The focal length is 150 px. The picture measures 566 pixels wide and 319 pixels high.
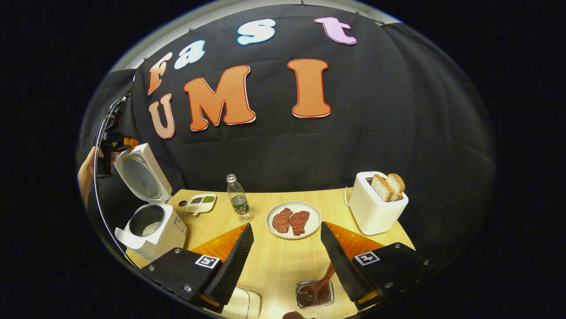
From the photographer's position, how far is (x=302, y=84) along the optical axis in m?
0.49

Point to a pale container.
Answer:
[241,301]

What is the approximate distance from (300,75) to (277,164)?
18.07 inches

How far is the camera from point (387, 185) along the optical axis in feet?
1.01

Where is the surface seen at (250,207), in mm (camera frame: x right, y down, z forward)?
(-151, 229, 584)

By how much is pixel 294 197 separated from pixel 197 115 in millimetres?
639

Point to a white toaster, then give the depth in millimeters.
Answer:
(376,208), 305 millimeters

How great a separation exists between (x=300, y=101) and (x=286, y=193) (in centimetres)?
47.5

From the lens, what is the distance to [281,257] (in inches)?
12.91

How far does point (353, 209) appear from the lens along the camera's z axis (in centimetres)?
45.7

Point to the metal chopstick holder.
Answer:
(315, 303)

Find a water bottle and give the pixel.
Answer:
(238, 204)

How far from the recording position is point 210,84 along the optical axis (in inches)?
18.77

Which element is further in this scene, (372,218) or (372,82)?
(372,82)

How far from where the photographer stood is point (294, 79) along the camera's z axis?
1.567ft

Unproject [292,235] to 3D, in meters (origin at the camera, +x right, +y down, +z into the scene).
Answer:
(0.026, 0.278, 0.406)

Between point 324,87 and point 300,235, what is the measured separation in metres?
0.63

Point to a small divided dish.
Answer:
[201, 204]

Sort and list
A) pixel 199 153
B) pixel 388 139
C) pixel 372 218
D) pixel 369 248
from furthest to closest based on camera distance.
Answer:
pixel 199 153 → pixel 388 139 → pixel 372 218 → pixel 369 248

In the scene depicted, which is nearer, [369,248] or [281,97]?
[369,248]

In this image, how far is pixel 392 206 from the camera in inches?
10.73

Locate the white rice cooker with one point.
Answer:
(154, 228)

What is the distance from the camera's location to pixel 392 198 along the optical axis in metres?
0.30
